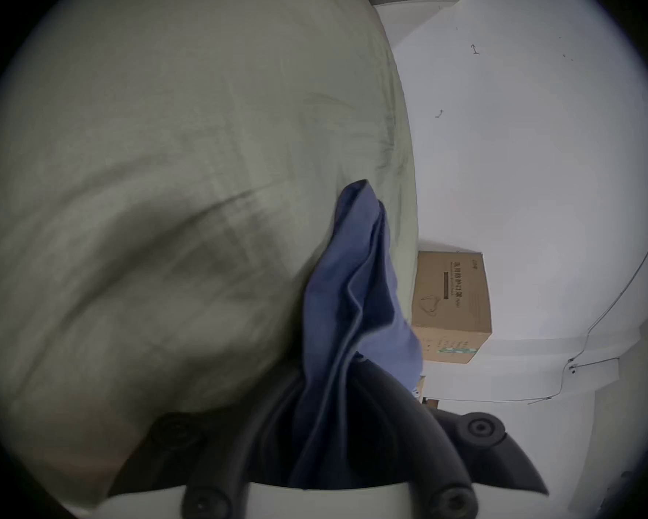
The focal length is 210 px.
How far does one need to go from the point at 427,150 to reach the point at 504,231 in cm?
73.3

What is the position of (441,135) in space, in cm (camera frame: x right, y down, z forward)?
(57.9, -61.3, 80.5)

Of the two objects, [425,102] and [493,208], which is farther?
[493,208]

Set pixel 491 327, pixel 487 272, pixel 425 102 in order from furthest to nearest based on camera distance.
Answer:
1. pixel 487 272
2. pixel 491 327
3. pixel 425 102

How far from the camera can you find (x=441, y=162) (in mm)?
905

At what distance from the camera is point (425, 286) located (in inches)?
47.18

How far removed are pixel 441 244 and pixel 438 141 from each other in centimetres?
70.9

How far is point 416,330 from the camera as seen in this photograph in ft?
3.460

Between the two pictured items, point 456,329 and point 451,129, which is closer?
point 451,129

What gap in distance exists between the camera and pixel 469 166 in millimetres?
849

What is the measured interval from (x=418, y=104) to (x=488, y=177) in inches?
20.87

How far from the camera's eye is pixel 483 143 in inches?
28.60

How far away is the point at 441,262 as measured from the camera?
128.3 centimetres

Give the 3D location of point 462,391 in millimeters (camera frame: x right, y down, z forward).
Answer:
(2020, 1934, 2212)

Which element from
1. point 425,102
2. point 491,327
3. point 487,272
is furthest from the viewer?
point 487,272

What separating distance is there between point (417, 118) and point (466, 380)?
10.760ft

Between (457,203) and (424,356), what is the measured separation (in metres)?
1.045

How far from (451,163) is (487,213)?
0.394 m

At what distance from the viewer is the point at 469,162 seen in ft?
2.728

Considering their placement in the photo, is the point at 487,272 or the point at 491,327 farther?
the point at 487,272

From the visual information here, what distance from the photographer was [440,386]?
2.431 meters

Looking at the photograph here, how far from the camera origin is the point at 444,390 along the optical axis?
2.377 meters

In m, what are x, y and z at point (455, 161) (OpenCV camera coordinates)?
(0.680, -0.512, 0.867)
